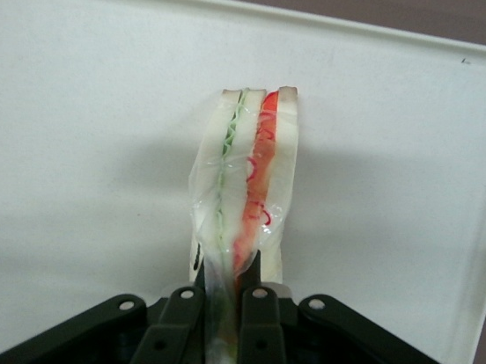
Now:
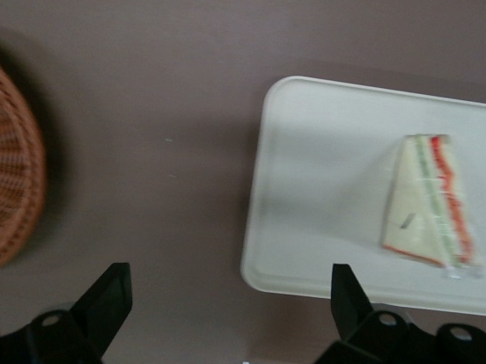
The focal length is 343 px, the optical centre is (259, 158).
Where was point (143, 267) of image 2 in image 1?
out of view
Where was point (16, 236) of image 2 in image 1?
out of view
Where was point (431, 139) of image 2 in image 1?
[266, 96]
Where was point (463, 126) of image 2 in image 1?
[321, 71]
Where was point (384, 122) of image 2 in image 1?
[175, 65]
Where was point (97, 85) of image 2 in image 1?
out of view
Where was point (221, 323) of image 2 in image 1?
out of view
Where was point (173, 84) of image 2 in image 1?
out of view
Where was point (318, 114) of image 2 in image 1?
[43, 49]
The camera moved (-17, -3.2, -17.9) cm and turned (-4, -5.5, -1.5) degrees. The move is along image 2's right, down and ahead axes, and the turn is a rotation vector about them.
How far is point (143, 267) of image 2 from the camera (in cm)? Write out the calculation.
Match in image 1: out of view, so can't triangulate
Estimated depth ~ 43.1 cm
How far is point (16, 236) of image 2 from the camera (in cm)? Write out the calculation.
Match in image 1: out of view, so can't triangulate
Estimated depth ~ 35.7 cm
